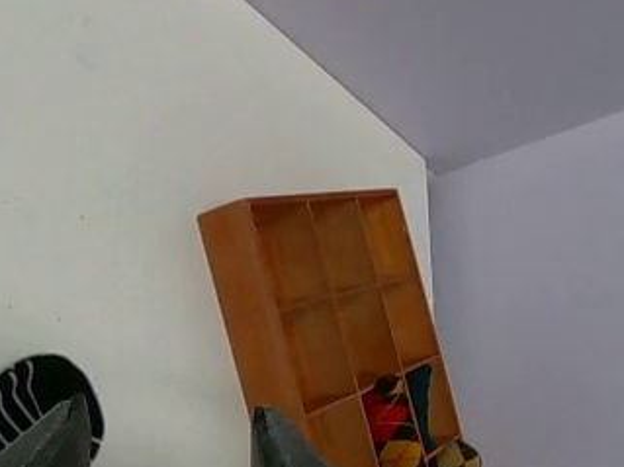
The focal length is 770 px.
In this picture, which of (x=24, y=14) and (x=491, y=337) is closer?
(x=24, y=14)

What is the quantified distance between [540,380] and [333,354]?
12.34 inches

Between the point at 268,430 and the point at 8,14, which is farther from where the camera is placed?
the point at 8,14

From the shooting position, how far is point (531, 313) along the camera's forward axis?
89.3 cm

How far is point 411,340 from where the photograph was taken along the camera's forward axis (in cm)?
79.4

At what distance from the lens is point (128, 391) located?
0.49 metres

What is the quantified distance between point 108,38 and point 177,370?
9.93 inches

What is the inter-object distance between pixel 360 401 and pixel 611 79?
0.46m

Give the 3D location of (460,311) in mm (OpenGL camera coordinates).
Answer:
(175, -96, -946)

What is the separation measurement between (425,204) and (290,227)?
0.35m

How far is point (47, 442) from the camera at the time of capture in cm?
11.0

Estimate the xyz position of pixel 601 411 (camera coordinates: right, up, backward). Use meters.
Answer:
(0.292, -0.183, -0.809)

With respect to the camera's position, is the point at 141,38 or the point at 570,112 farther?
the point at 570,112

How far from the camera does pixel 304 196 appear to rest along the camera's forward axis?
0.65m

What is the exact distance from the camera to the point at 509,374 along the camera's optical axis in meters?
0.88

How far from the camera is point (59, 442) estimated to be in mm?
110

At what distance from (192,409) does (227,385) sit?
45 mm

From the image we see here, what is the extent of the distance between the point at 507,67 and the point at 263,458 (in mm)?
791

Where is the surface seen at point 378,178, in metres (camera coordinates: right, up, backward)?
(0.071, 0.058, -0.883)

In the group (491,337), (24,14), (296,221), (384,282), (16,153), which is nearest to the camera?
(16,153)

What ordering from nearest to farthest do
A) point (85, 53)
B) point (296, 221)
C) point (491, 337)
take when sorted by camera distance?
point (85, 53) → point (296, 221) → point (491, 337)

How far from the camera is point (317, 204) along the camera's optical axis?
68.5cm

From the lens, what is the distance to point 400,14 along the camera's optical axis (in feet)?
2.56
